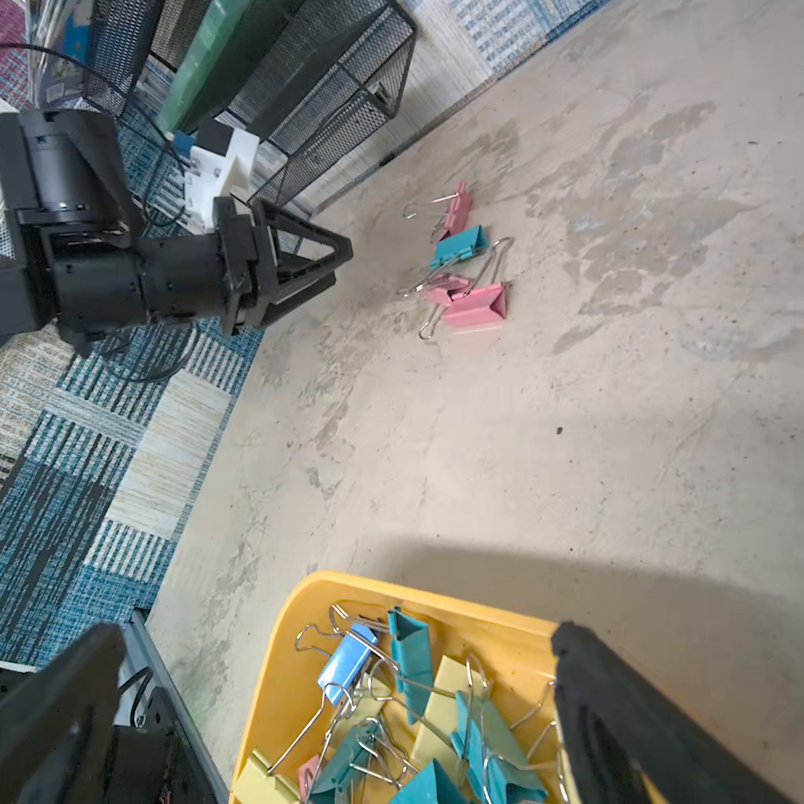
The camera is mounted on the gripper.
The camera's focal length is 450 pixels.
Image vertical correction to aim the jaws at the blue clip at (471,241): up
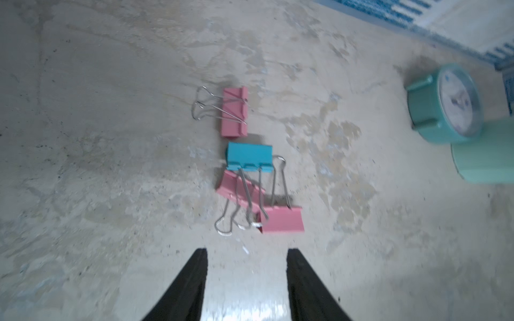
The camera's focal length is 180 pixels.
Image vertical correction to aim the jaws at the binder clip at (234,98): up
